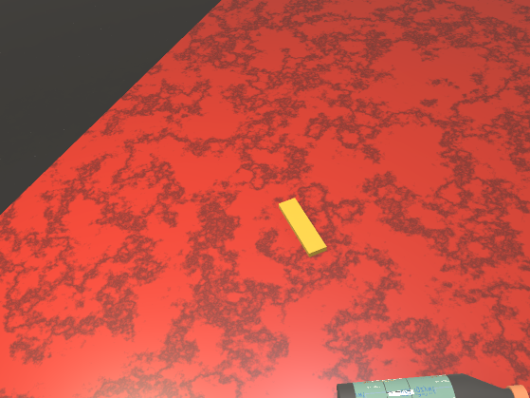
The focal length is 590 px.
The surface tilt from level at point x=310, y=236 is 0 degrees.
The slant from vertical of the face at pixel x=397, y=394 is 84 degrees.
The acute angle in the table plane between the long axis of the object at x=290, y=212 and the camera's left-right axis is 67 degrees.
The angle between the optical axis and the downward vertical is 44 degrees.
